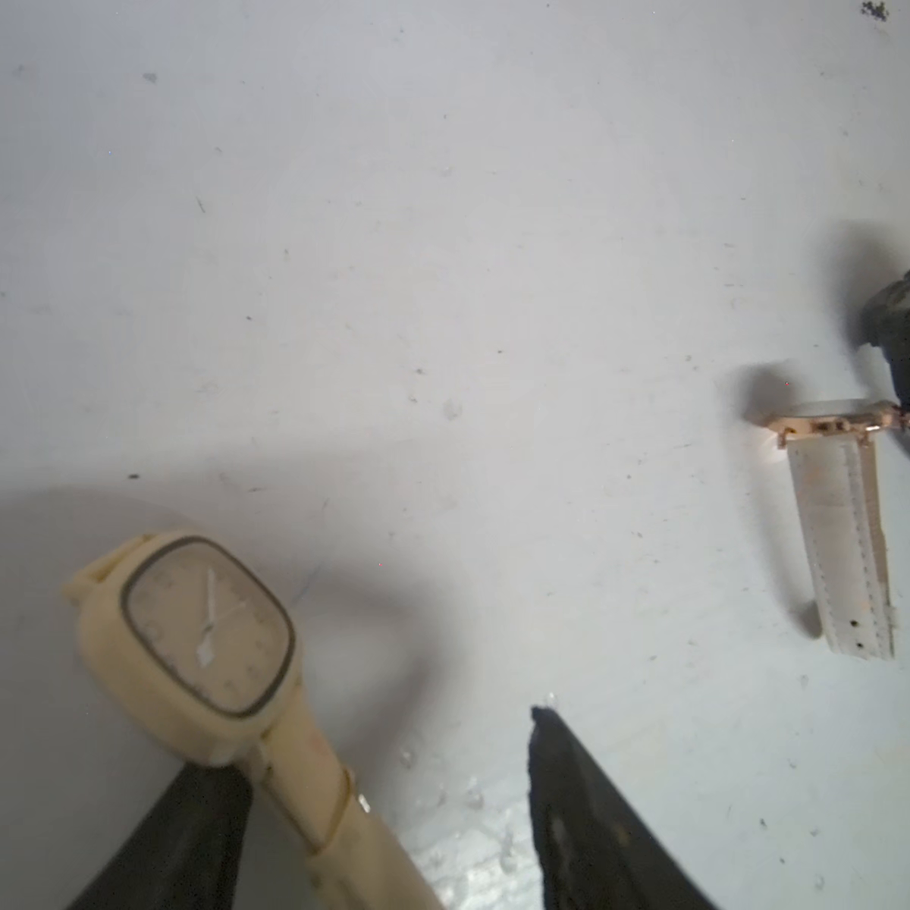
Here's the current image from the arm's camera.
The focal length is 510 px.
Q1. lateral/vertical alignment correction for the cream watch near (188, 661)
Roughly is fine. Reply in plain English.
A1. The alignment correction needed for the cream watch near (188, 661) in the end effector's frame is 3 cm to the left and 3 cm up.

